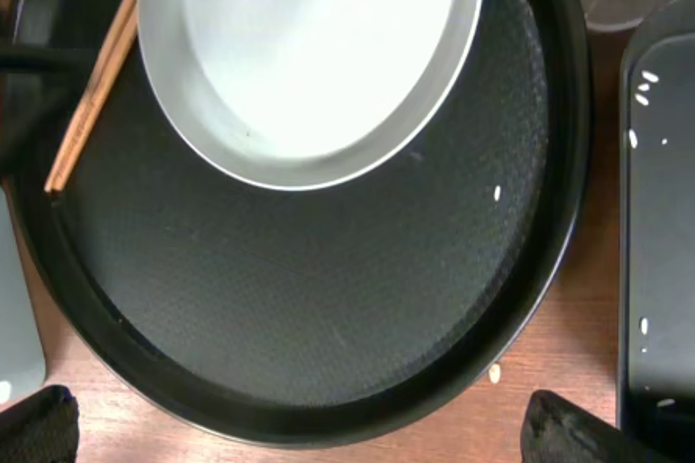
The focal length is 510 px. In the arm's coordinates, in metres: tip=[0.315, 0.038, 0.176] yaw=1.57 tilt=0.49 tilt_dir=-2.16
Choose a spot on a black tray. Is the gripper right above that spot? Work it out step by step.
Black tray: pixel (122, 258)
Going straight down, the gripper lands at: (444, 243)
Error right in the image ≈ -0.219 m
Error up in the image ≈ -0.031 m
Image right, in the arm's axes = (cos(yaw), sin(yaw)) = (cos(1.57), sin(1.57)) = (0.001, 1.000)
Image up, in the arm's axes = (-sin(yaw), cos(yaw)) = (-1.000, 0.001)
Move = error right × image right + error up × image up = -0.219 × (0.001, 1.000) + (-0.031) × (-1.000, 0.001) = (0.031, -0.219) m
Goal = tip + move = (0.315, 0.038) + (0.031, -0.219) = (0.346, -0.181) m
Distance to move = √(0.031² + (-0.219)²) = 0.221 m
Lined up (within 0.02 m)? 0.221 ≥ 0.02, so no
